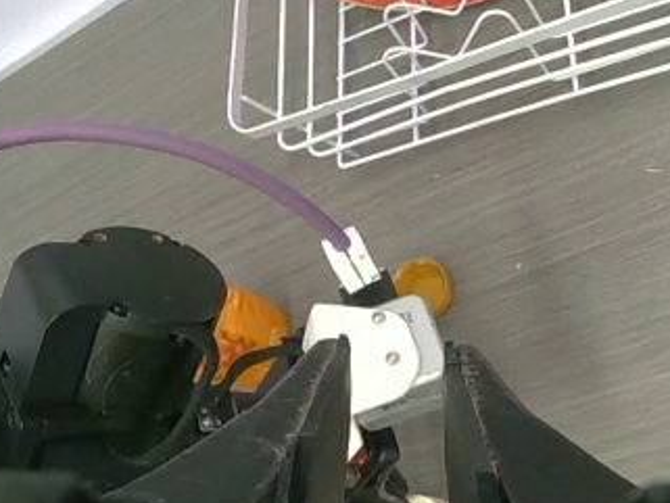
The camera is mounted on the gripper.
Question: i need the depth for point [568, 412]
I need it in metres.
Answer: 0.442

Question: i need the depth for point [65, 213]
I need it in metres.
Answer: 0.776

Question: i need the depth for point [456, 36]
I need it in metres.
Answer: 0.562

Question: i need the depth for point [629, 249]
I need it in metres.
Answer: 0.450

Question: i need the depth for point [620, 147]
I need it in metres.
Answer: 0.471

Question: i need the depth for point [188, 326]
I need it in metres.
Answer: 0.282

